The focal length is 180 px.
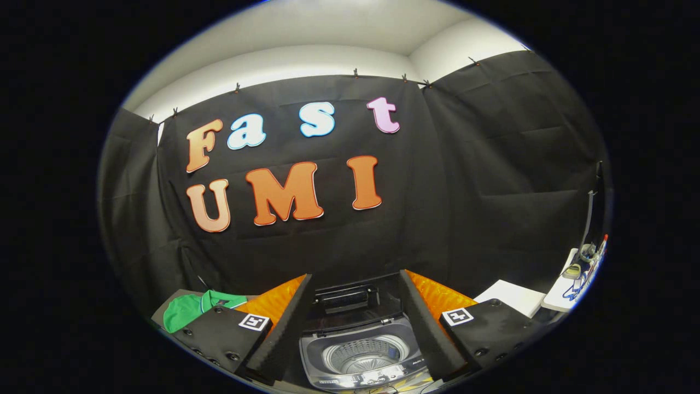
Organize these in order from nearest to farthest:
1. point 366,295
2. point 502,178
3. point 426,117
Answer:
point 366,295, point 502,178, point 426,117

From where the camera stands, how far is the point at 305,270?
88.0 cm

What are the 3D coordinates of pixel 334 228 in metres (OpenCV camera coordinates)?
(-0.106, 0.176, 0.918)

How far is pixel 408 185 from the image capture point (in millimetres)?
1056

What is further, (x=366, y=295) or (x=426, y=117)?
(x=426, y=117)

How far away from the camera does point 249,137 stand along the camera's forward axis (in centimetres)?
78.8

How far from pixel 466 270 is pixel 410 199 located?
74.5cm

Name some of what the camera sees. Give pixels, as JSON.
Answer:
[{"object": "square black-and-white marker tag", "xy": [254, 322]}]

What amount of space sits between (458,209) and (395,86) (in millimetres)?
1219

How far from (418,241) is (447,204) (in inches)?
14.90

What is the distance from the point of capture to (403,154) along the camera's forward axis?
106.8 centimetres

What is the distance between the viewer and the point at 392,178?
1025 millimetres

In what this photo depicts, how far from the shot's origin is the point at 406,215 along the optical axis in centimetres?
103.1

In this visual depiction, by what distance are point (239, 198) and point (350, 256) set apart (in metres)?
0.70

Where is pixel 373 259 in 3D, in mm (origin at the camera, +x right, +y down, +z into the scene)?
(106, 397, 966)

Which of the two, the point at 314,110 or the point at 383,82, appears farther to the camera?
the point at 383,82

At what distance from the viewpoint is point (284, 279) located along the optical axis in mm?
859

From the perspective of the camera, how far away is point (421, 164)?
1.10m
